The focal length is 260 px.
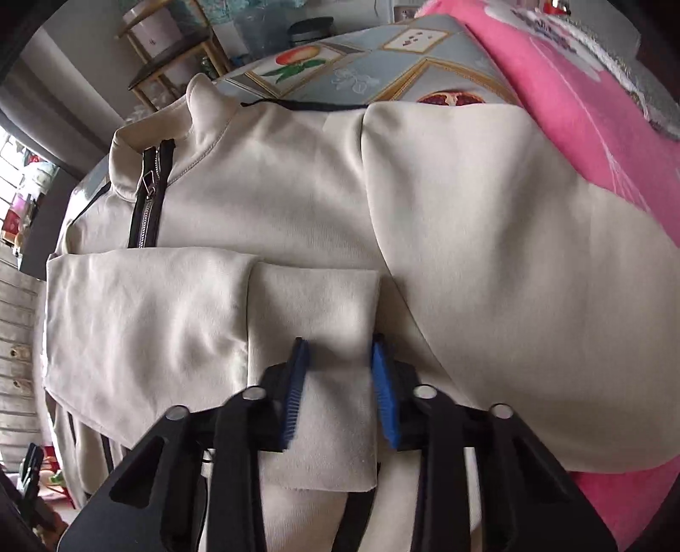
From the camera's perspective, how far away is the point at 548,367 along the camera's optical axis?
8.9cm

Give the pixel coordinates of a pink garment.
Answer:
(594, 106)

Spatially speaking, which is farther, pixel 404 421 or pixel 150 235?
pixel 150 235

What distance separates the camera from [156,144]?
200 mm

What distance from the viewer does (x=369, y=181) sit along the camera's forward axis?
0.471ft

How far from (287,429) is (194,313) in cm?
9.3

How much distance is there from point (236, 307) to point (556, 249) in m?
0.169

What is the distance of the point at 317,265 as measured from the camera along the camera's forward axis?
13.8cm

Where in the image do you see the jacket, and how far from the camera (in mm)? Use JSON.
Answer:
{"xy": [298, 199], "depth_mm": 153}

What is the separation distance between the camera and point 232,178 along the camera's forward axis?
173 mm

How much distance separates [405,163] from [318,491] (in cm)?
18.1

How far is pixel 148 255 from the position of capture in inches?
6.00

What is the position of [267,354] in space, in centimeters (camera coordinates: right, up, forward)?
(-3.2, -3.4, 11.4)

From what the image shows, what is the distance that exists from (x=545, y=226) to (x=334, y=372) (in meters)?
0.133

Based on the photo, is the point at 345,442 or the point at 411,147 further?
the point at 411,147

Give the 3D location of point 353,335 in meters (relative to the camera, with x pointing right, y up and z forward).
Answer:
(0.007, -0.023, 0.109)

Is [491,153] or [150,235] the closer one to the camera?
[491,153]

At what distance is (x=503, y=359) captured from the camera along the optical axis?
9.1cm

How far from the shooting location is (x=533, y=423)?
0.279 ft
